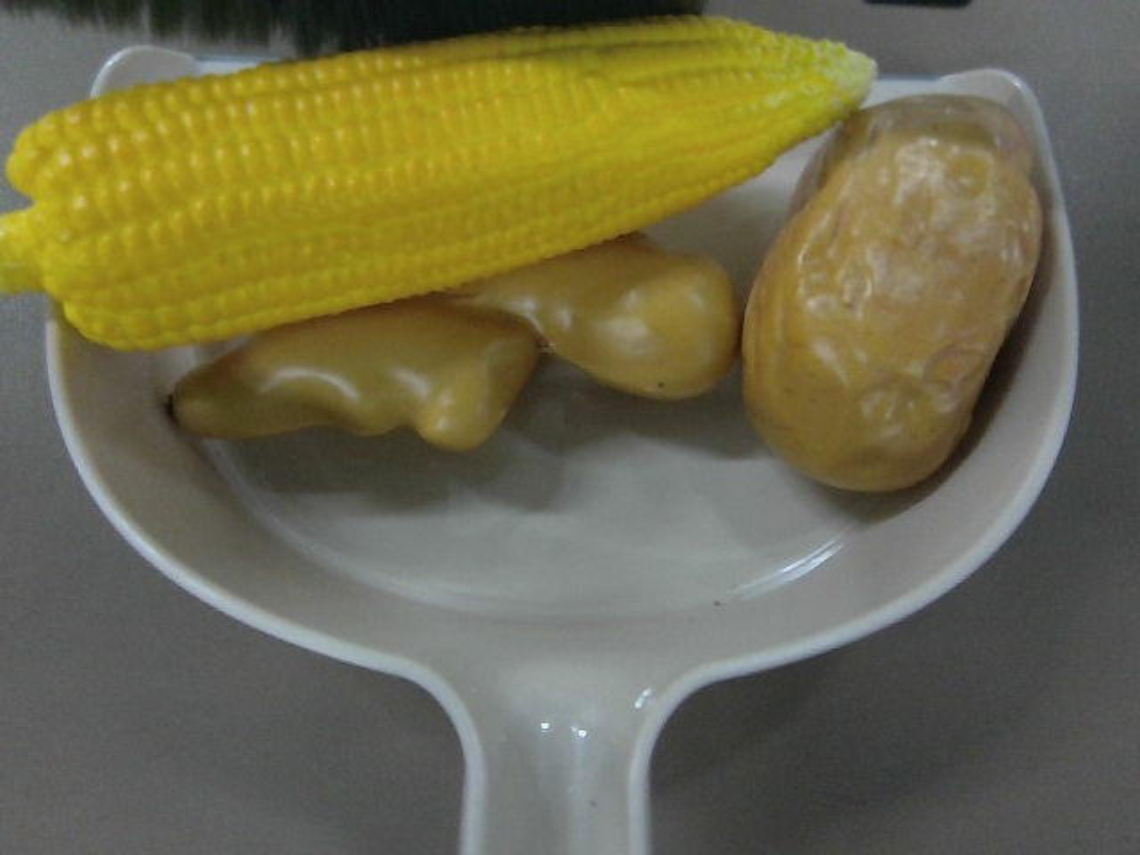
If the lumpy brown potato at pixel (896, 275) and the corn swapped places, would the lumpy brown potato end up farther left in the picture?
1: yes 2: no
1
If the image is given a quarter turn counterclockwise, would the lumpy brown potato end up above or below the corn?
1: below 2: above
2
